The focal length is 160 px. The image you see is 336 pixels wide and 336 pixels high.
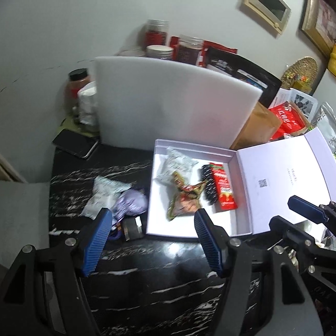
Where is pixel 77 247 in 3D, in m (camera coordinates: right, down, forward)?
(-0.046, 0.042, 0.065)

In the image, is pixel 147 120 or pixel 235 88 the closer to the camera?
pixel 235 88

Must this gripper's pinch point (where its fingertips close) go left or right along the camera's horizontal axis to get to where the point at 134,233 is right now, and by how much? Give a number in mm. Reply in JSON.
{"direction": "left", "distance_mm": 49}

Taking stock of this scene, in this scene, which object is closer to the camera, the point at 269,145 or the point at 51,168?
the point at 269,145

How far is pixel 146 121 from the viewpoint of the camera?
355mm

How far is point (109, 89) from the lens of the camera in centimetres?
29.2

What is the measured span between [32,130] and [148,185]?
0.530 metres

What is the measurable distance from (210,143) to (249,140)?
0.381 feet

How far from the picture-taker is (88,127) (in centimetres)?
41.4

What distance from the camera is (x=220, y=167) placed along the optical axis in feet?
1.387

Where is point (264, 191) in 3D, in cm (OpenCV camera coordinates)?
(22.6, 5.4, 31.7)

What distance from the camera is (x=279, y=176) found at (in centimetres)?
31.6

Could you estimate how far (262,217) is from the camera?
0.961 feet

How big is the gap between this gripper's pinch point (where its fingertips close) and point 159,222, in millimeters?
217

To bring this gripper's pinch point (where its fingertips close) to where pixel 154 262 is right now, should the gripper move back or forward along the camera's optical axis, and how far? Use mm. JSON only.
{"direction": "forward", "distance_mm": 155}

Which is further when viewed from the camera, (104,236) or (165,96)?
(165,96)

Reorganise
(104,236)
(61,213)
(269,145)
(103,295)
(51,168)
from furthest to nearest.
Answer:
(51,168)
(269,145)
(61,213)
(103,295)
(104,236)

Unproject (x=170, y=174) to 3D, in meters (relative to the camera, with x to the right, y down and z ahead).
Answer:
(0.005, 0.015, 0.353)

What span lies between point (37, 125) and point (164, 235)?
0.599 m

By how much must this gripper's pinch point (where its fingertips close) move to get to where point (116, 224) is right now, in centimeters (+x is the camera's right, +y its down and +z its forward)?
(-8.6, 7.7, 15.4)

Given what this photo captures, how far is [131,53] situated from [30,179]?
2.877 ft

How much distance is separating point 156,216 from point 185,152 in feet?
0.595

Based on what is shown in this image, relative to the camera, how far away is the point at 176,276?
27.4 cm

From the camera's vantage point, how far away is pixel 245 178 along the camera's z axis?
0.360m

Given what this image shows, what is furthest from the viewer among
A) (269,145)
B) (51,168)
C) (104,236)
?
(51,168)

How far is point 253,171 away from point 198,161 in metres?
0.146

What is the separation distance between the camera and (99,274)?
247 millimetres
